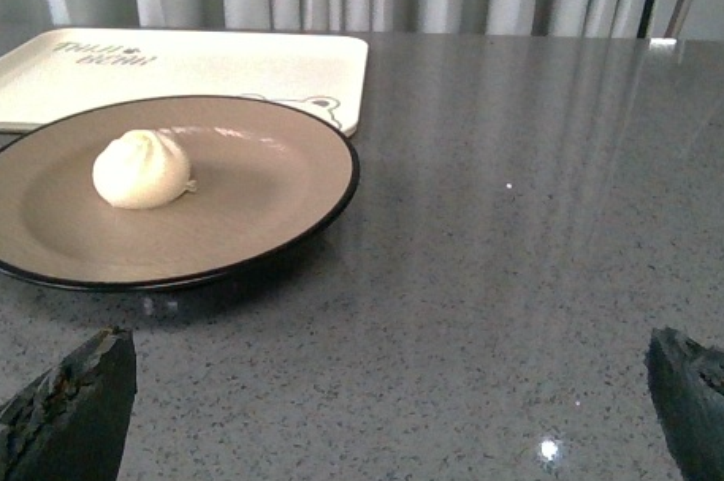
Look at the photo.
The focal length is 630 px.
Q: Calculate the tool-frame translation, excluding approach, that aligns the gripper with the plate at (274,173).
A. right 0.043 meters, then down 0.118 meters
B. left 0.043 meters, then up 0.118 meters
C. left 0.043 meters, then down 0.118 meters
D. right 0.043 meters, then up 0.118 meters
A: C.
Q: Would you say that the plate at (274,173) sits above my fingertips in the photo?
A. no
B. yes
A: B.
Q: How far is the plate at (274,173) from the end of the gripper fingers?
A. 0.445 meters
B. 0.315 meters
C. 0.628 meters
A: B.
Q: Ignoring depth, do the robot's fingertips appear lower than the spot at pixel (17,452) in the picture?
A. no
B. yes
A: A.
